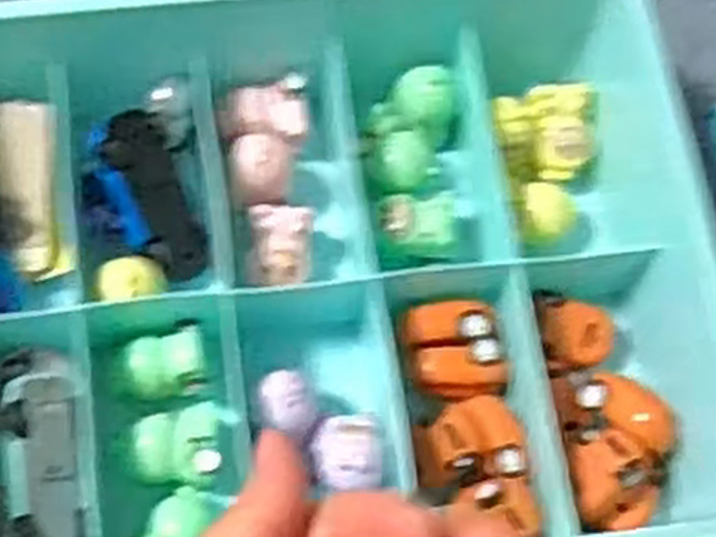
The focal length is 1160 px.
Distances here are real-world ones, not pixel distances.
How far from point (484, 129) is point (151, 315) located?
0.16 meters

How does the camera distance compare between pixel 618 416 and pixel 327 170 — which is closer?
pixel 618 416

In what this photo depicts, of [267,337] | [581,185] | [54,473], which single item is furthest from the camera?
[581,185]

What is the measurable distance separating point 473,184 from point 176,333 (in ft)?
0.47

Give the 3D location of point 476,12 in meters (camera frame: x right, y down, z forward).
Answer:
(0.051, -0.110, 0.508)

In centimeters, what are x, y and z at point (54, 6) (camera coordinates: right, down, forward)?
(-12.3, -10.6, 46.7)

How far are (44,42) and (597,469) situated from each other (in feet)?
0.91

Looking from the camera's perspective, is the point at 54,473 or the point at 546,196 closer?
the point at 54,473

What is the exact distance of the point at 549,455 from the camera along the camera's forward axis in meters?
0.44

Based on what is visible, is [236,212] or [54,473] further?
[236,212]

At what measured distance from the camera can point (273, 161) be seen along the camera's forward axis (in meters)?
0.48

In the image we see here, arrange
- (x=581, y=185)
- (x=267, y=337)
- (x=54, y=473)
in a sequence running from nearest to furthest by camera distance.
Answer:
(x=54, y=473) < (x=267, y=337) < (x=581, y=185)

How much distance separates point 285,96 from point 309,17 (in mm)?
35

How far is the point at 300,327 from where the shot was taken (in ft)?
1.58

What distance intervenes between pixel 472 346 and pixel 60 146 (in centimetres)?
18.9

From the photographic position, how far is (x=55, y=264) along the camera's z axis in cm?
48.0

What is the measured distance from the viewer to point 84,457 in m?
0.42

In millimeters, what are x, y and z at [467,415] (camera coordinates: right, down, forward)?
(43, 57, 456)

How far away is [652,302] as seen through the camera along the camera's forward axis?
486 millimetres

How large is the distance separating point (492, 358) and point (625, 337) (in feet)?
0.23

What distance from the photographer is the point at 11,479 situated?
42.5 centimetres

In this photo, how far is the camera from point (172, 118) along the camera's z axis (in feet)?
1.60

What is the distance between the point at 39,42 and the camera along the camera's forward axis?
469mm
